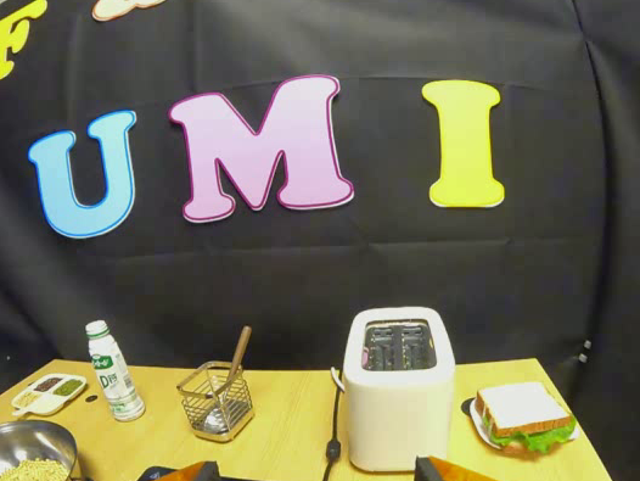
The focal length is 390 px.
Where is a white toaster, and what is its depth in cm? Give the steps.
Position in the image: (397, 387)
Edges: (343, 390), (453, 390)
Size in pixels = 453 - 343 = 110 px
Real size ≈ 11.4 cm
Distance = focal length × real size / size in pixels = 390 × 11.4 / 110 = 40.4 cm
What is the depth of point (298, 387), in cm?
68.4
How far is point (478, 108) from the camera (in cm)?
64.8
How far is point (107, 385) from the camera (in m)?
0.583
